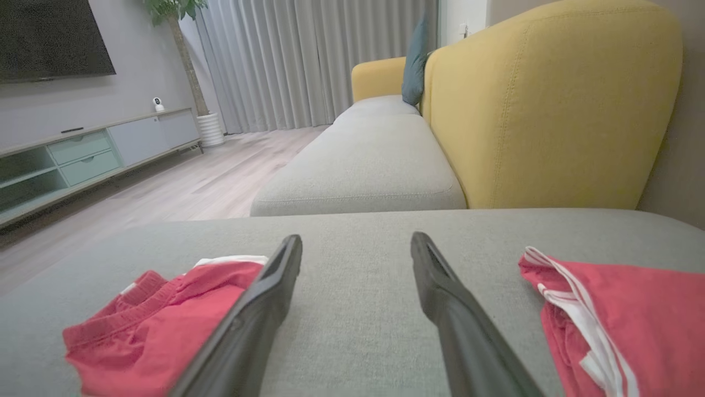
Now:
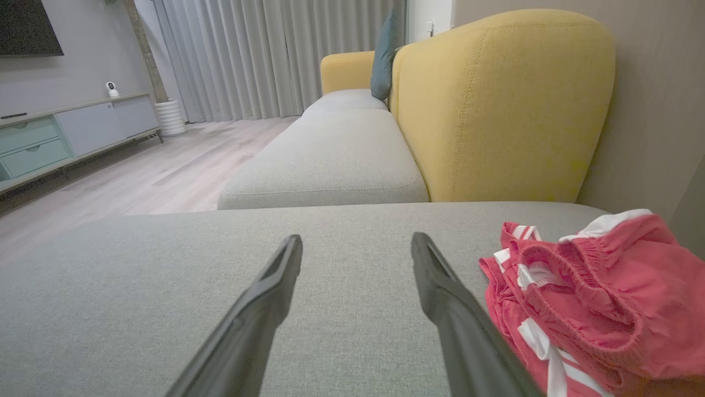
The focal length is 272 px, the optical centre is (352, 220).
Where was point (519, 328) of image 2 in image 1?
[583, 360]
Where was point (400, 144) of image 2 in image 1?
[434, 148]
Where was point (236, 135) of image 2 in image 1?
[270, 145]
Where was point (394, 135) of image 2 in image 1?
[427, 139]
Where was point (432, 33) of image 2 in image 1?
[465, 35]
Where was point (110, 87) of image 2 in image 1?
[156, 102]
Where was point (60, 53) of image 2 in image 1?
[113, 72]
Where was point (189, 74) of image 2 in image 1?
[227, 88]
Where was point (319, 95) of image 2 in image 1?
[350, 103]
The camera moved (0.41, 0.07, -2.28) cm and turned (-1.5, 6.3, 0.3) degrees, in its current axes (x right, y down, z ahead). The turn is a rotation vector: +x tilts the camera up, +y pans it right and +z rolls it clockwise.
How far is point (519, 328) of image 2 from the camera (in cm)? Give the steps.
In image 1: (583, 360)
Lens distortion: too large to triangulate
Depth by eye ~ 22.8 cm
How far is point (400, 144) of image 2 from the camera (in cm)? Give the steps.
In image 1: (434, 148)
Lens distortion: small
Corrected for the turn = (434, 148) rotated by (1.5, -6.3, -0.3) degrees = (402, 142)
Shift in x = 402 - 400 = 2 px, too small to triangulate
Depth by eye ~ 94.4 cm
